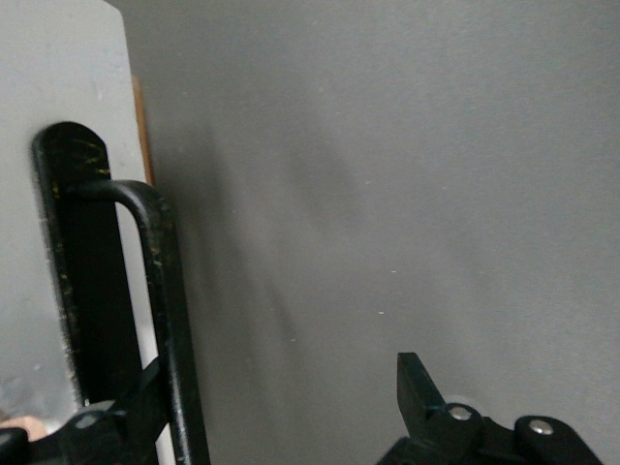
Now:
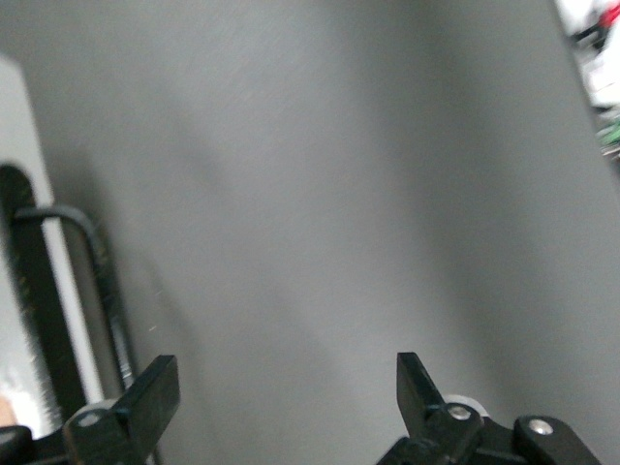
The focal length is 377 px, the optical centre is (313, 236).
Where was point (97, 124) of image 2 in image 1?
[341, 63]
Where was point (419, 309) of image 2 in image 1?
out of view
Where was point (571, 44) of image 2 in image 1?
out of view
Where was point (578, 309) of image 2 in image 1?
out of view
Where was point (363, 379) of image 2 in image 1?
out of view
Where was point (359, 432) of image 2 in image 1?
out of view
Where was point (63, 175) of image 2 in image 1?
[300, 126]
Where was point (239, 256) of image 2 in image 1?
[502, 235]
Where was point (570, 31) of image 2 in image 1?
out of view
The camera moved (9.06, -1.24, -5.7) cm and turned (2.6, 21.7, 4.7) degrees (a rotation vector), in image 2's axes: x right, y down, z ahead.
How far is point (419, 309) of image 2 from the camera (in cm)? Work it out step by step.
Same point in image 1: out of view, so can't triangulate
Depth by eye ≈ 36.6 cm
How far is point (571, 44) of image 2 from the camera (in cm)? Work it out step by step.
Same point in image 1: out of view, so can't triangulate
Depth by eye ≈ 35.6 cm
